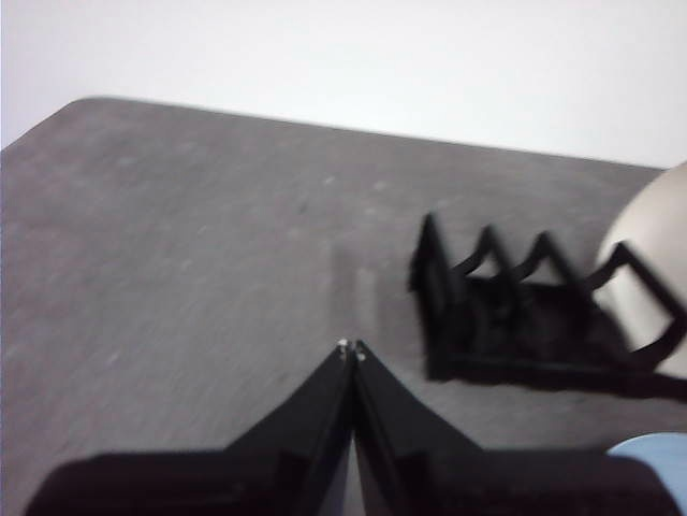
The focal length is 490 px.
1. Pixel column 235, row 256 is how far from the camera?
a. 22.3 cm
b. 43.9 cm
b
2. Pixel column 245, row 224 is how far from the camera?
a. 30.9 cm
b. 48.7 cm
b
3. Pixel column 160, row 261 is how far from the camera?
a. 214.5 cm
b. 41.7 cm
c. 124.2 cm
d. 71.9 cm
b
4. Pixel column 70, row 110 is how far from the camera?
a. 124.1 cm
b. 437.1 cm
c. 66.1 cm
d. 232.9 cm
c
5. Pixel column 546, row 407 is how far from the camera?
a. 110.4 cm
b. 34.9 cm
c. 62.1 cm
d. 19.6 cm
b
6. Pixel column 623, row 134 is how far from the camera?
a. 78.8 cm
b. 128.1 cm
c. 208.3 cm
a
